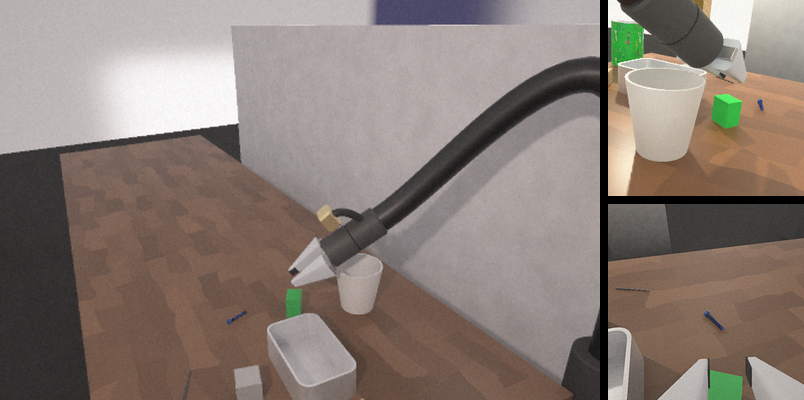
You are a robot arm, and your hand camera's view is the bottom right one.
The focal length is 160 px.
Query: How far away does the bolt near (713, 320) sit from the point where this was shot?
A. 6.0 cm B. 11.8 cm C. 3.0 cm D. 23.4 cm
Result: D.
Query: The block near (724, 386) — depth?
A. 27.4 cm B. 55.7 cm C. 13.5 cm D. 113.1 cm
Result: C.
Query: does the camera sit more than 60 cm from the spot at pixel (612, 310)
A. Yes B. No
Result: B.
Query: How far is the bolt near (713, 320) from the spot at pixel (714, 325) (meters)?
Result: 0.008 m
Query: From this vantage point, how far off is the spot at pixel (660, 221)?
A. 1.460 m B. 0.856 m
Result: A.
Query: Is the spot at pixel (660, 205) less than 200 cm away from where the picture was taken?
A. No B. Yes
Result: B.
